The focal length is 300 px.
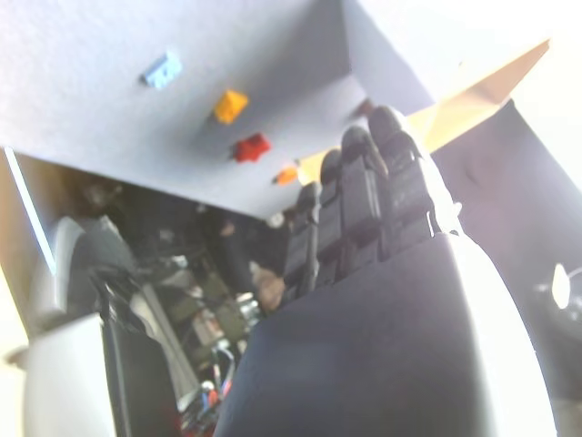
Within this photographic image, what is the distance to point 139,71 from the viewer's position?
0.278 metres

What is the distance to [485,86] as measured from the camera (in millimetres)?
410

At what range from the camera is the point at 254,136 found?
0.476 m

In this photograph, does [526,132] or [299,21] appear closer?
[299,21]

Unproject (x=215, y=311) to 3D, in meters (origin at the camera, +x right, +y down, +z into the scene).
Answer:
(-0.806, 0.669, 2.533)

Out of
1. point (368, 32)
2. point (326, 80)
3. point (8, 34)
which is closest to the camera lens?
point (8, 34)

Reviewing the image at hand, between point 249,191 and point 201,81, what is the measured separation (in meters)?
0.352

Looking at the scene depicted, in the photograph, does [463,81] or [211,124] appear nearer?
[463,81]

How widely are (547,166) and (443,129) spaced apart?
0.301 m

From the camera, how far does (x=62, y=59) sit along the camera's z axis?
9.17 inches

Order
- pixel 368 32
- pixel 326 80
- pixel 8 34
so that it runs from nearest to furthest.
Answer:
pixel 8 34
pixel 368 32
pixel 326 80

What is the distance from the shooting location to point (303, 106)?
46.9cm

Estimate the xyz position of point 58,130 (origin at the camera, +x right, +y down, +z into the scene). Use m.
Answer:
(-0.248, -0.100, 0.290)

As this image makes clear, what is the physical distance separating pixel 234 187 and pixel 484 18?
480mm

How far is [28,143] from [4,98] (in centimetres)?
5.9

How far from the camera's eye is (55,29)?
212mm

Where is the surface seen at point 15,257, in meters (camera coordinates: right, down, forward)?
(-0.445, 0.037, 0.440)

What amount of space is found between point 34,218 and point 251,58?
1.545ft

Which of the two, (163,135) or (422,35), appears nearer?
(422,35)

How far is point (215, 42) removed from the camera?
0.957 feet

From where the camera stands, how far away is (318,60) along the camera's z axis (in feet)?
1.287

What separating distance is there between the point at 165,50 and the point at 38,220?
43.5cm

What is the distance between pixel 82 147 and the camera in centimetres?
32.3
